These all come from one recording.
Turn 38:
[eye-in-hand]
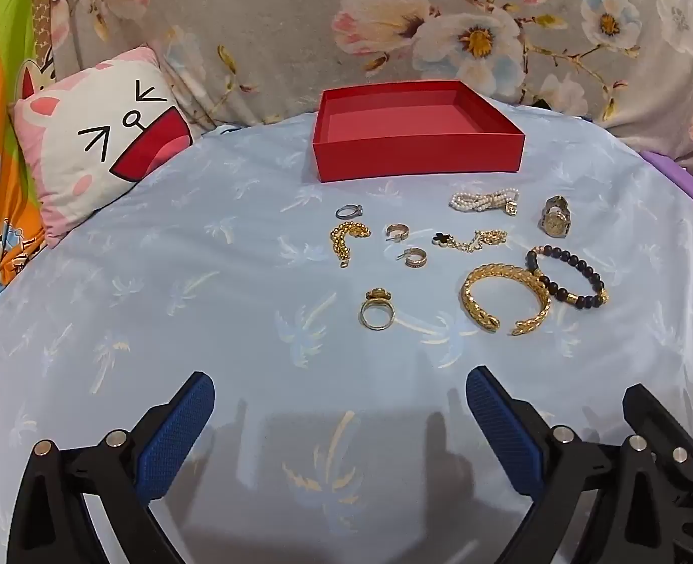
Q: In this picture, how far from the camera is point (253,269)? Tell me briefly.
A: About 22.9 cm from the camera.
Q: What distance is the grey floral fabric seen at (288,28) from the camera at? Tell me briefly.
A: It's about 41.7 cm away.
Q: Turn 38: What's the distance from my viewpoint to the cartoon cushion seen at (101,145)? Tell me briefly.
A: 36.4 cm or so.
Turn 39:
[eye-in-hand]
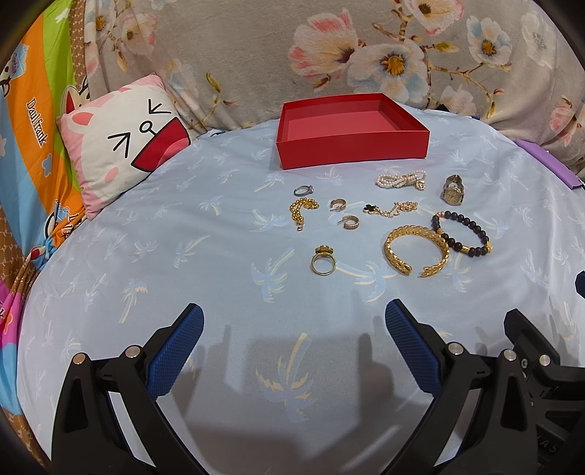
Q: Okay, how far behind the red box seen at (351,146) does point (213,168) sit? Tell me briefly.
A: Looks like 9.7 cm.
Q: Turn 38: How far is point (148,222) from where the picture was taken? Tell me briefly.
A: 32.4 cm from the camera.
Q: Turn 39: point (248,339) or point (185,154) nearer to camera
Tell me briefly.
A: Point (248,339), by the look of it.
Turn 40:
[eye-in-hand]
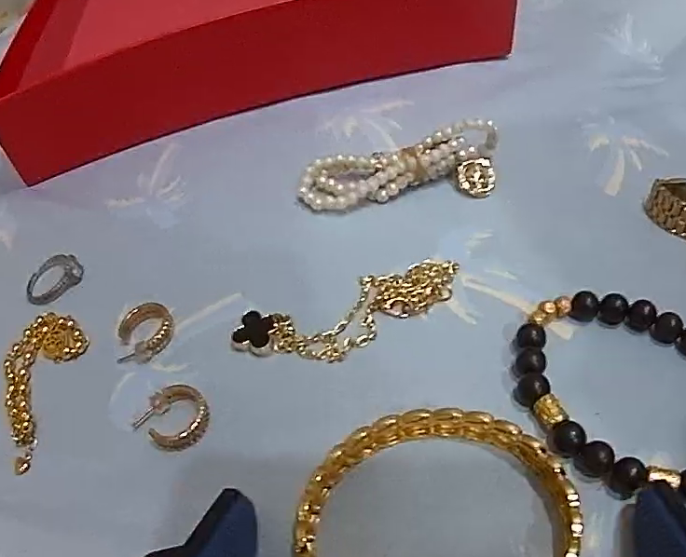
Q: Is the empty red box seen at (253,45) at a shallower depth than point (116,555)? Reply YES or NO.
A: NO.
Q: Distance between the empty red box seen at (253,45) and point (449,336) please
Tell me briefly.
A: Around 14.9 cm, point to point.
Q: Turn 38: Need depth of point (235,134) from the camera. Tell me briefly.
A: Point (235,134) sits about 50.7 cm away.
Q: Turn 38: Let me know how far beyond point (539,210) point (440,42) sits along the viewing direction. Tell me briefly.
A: I'd say 16.4 cm.
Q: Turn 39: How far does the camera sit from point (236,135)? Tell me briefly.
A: Close to 49.5 cm.
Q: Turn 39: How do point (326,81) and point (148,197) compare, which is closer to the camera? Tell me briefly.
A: Pretty sure it's point (148,197).
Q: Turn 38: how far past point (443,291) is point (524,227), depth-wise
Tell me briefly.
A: Point (524,227) sits 4.4 cm further back.
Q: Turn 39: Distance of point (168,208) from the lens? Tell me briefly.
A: I'd estimate 31.2 cm.
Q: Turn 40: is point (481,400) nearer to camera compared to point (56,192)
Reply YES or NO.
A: YES.
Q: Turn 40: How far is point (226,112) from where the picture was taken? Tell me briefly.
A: I'd estimate 24.5 cm.
